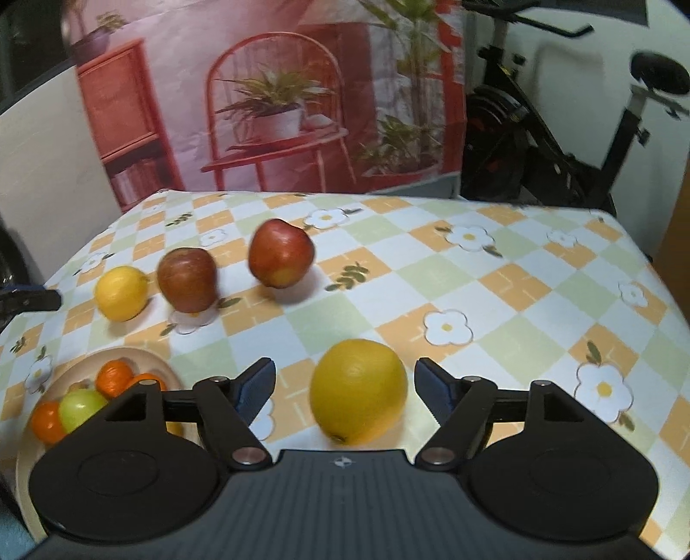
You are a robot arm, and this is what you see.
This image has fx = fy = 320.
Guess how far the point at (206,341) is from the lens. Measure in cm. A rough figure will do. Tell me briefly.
Relative to the camera, the point at (206,341) sits at a depth of 26 centimeters.
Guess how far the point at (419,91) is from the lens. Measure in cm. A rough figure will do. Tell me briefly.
Relative to the camera, the point at (419,91) sits at a depth of 95 centimeters.
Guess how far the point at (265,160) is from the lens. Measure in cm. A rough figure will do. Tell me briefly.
Relative to the camera, the point at (265,160) sits at a depth of 90 centimeters.
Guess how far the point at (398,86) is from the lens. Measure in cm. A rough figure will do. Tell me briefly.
Relative to the camera, the point at (398,86) sits at a depth of 92 centimeters.
